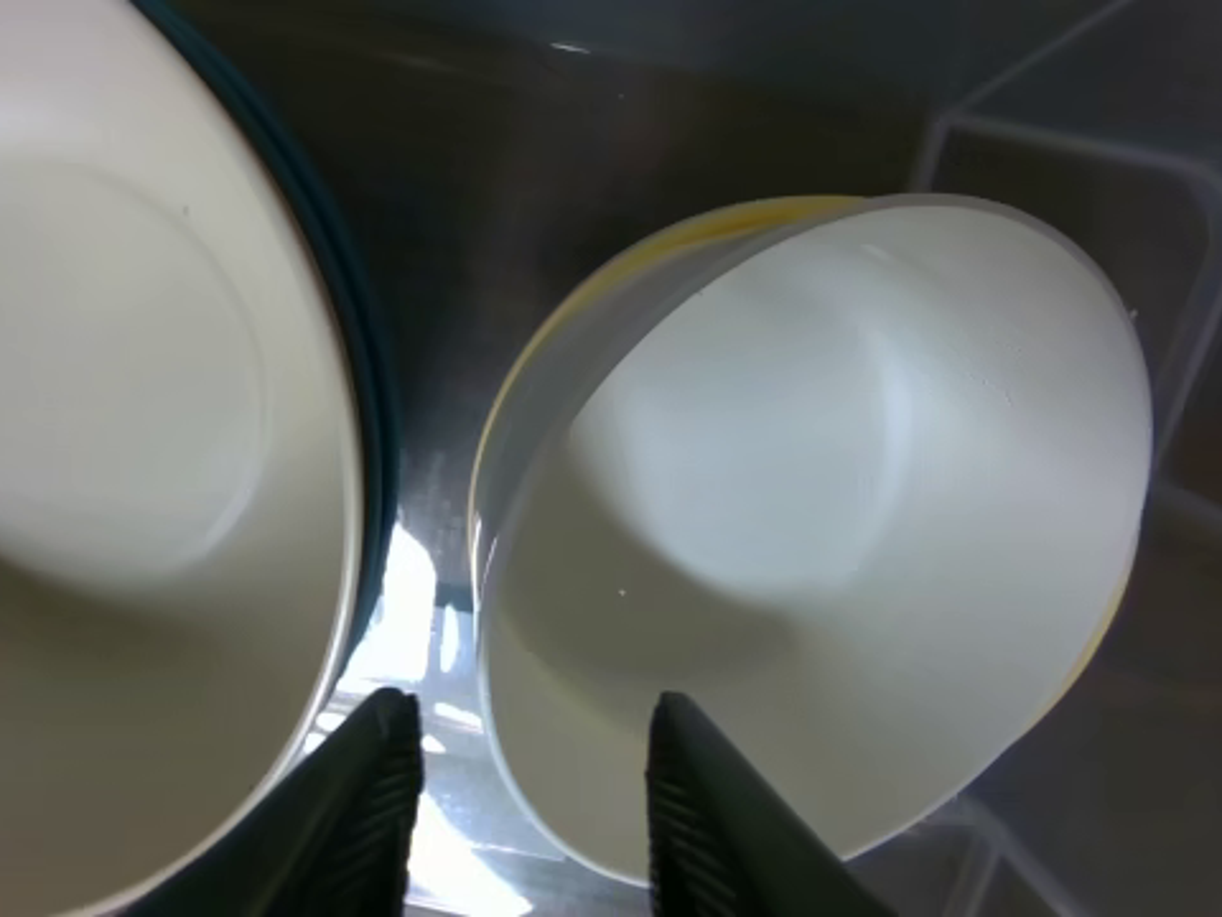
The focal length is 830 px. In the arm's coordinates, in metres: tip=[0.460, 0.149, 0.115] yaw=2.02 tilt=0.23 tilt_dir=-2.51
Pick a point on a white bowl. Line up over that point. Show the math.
White bowl: pixel (813, 467)
Spot straight below the gripper: (546, 506)
Error right in the image ≈ 0.065 m
Error up in the image ≈ 0.010 m
Image right, in the arm's axes = (cos(yaw), sin(yaw)) = (cos(2.02), sin(2.02)) = (-0.434, 0.901)
Image up, in the arm's axes = (-sin(yaw), cos(yaw)) = (-0.901, -0.434)
Move = error right * image right + error up * image up = 0.065 * (-0.434, 0.901) + 0.010 * (-0.901, -0.434) = (-0.037, 0.054) m
New position = tip + move = (0.460, 0.149) + (-0.037, 0.054) = (0.423, 0.203) m
Length of the move = sqrt((-0.037)^2 + 0.054^2) = 0.065 m
Lined up already (within 0.02 m)? 0.065 >= 0.02, so no
